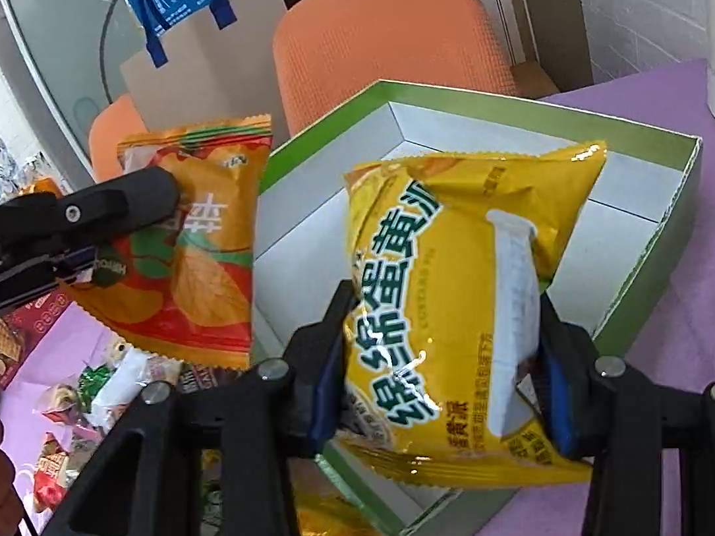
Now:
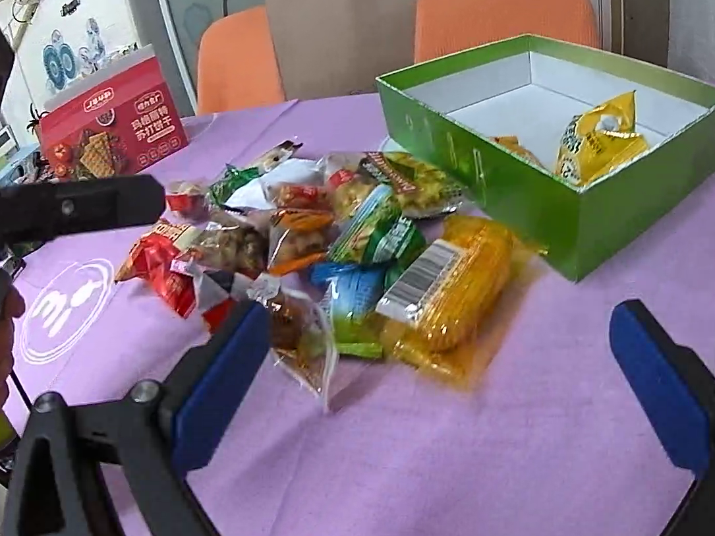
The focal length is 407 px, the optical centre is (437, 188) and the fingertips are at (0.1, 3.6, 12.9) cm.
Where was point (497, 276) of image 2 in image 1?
out of view
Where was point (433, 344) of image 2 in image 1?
out of view
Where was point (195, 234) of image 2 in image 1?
[71, 465]
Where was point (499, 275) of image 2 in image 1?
out of view
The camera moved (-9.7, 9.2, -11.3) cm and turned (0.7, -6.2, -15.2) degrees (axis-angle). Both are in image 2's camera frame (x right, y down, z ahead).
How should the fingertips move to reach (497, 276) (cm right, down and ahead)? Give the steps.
In image 1: out of view, so can't triangulate
Depth ≈ 20.6 cm
Right of the camera ≈ 3.1 cm
Down from the camera ≈ 4.6 cm
From the fingertips = (right, down, depth) − fingertips = (3.1, 4.6, 20.6) − (0.1, 3.6, 12.9) = (3.0, 1.0, 7.7) cm
Between the fingers? no
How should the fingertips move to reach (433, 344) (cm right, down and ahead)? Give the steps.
In image 1: out of view, so can't triangulate
Depth ≈ 17.8 cm
Right of the camera ≈ -0.1 cm
Down from the camera ≈ 7.2 cm
From the fingertips = (right, down, depth) − fingertips = (-0.1, 7.2, 17.8) − (0.1, 3.6, 12.9) = (-0.2, 3.6, 4.9) cm
Between the fingers? no
